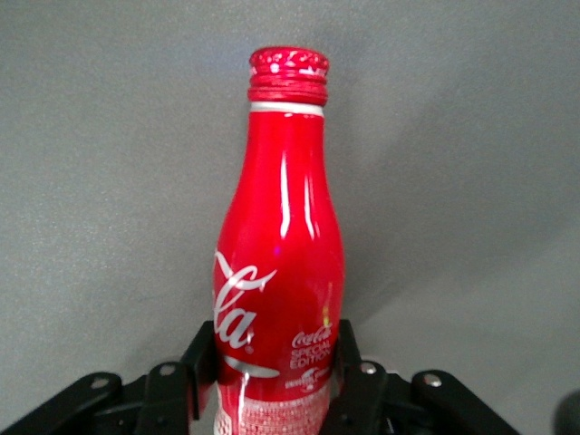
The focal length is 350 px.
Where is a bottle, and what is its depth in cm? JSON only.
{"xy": [281, 227], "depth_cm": 11.1}
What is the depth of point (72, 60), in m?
0.139
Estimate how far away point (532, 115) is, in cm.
15.7
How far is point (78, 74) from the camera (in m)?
0.140
